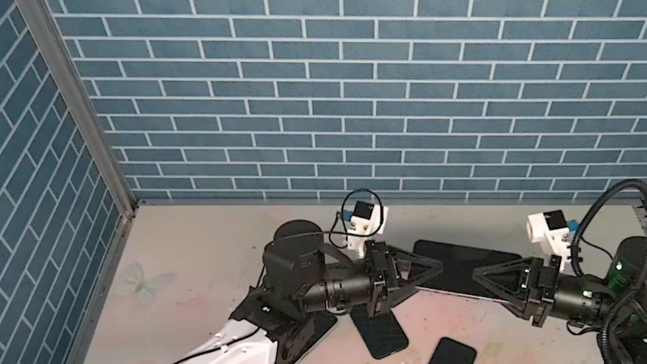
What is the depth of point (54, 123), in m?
1.00
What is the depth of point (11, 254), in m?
0.87
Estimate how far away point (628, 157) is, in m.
1.18
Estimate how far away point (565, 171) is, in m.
1.21
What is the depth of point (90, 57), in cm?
99.7
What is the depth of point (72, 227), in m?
1.06
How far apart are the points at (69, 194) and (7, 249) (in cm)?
22.2
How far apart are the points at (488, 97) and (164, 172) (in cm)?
70.7
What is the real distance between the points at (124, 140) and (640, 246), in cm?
98.8
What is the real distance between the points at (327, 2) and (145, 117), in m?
0.44
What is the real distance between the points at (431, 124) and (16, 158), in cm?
73.5
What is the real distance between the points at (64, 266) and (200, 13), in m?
0.52
